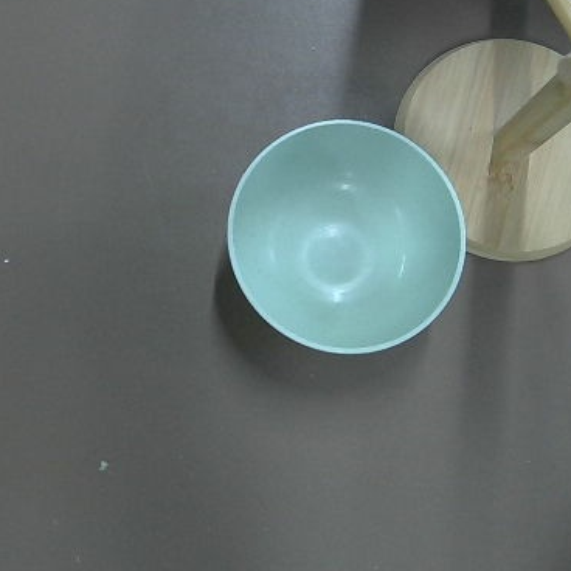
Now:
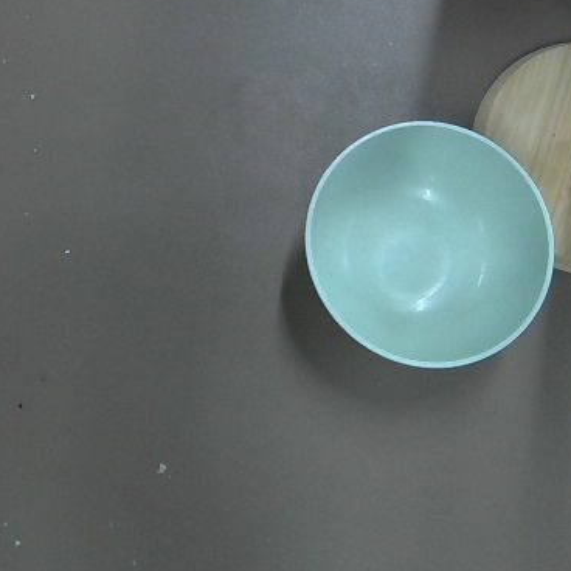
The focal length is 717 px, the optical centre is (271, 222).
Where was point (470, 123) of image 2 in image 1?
[392, 121]
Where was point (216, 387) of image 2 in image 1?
[154, 384]
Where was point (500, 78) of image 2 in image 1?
[418, 76]
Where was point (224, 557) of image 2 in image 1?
[166, 549]
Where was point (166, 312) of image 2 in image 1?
[104, 315]
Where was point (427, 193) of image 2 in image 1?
[347, 188]
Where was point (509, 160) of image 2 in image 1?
[421, 153]
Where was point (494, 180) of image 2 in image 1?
[409, 173]
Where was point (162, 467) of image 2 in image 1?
[103, 465]
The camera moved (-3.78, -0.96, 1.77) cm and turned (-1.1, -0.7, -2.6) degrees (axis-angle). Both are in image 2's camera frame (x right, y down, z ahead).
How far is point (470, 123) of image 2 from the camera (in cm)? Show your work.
Match in image 1: (392, 121)
Lens distortion: small
Corrected for the turn = (392, 121) rotated by (1.1, 0.7, 2.6) degrees = (406, 113)
Shift in x = 406 − 470 = -64 px
Pixels from centre = 406 − 271 = 135 px
Depth = (focal length × move right − pixels from centre × move ahead) / shift = (717 × (-3.78) − 135 × 1.77) / (-64) = (-2710.26 − 238.95) / (-64) = -2949.21 / (-64) = 46.1 cm
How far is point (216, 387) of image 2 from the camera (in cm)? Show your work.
Match in image 1: (154, 384)
Lens distortion: small
Corrected for the turn = (154, 384) rotated by (1.1, 0.7, 2.6) degrees = (157, 364)
Shift in x = 157 − 216 = -59 px
Pixels from centre = 157 − 271 = -114 px
Depth = (focal length × move right − pixels from centre × move ahead) / shift = (717 × (-3.78) − (-114) × 1.77) / (-59) = (-2710.26 − (-201.78)) / (-59) = -2508.48 / (-59) = 42.5 cm
